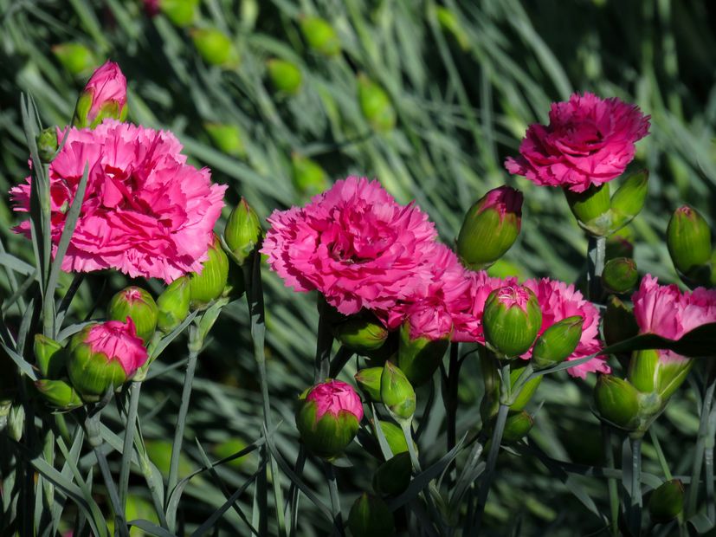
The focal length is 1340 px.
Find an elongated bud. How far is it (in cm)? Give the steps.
Location: (490, 228)
Edge pixels: (466, 266), (514, 189)
Size in pixels = sqrt((514 - 466)^2 + (266 - 189)^2) = 91 px
Physical size: about 2.3 cm
Depth = focal length * physical size / size in pixels = 1340 * 2.3 / 91 = 33.9 cm
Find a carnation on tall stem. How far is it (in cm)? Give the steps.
Location: (130, 203)
Edge pixels: (28, 177), (211, 232)
Size in pixels = sqrt((211 - 28)^2 + (232 - 177)^2) = 191 px
Physical size: about 4.4 cm
Depth = focal length * physical size / size in pixels = 1340 * 4.4 / 191 = 30.9 cm
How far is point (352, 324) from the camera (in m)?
0.313
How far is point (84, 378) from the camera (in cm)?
28.6
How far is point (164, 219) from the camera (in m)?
0.308
